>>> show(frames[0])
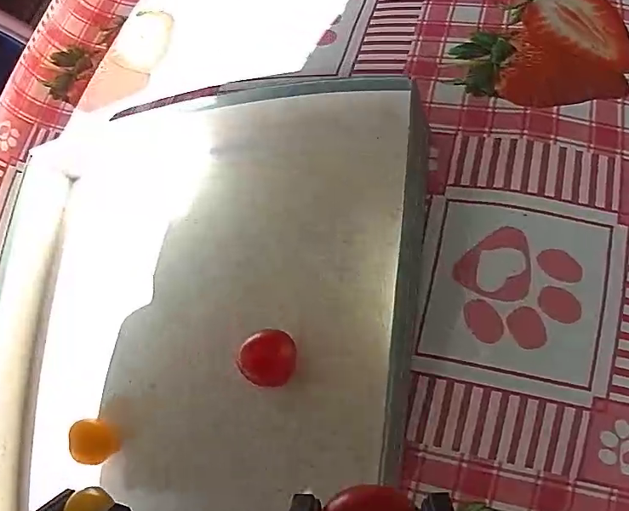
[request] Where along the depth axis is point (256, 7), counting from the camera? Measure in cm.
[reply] Approximately 28.7 cm
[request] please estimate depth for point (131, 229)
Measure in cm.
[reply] Approximately 25.2 cm
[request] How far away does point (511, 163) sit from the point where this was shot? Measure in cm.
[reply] Approximately 19.3 cm
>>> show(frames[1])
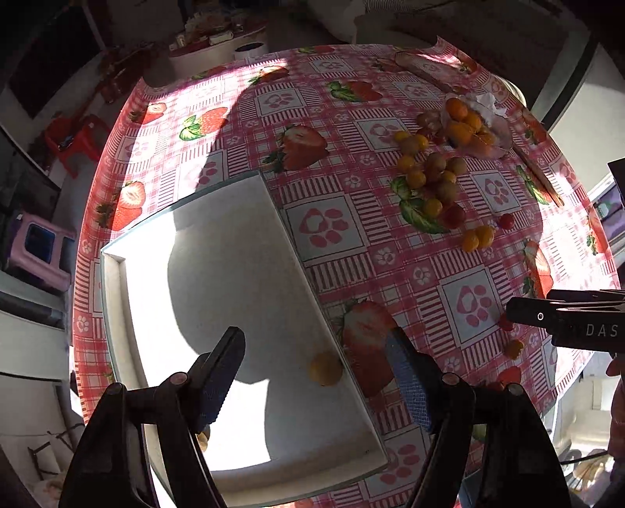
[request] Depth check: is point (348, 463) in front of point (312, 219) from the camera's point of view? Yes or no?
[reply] Yes
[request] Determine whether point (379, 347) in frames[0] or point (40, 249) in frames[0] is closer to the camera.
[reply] Point (379, 347) in frames[0]
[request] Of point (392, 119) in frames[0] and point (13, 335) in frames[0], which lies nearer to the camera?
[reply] Point (392, 119) in frames[0]
